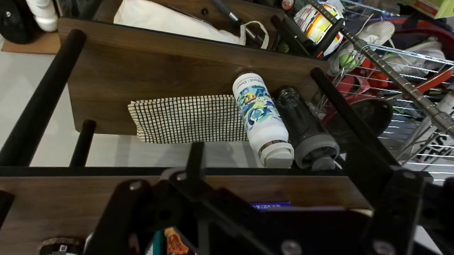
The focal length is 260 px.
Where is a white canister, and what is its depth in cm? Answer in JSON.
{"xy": [265, 128], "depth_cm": 47.0}
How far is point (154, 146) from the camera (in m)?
0.798
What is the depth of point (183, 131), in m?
0.676
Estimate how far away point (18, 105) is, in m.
0.804
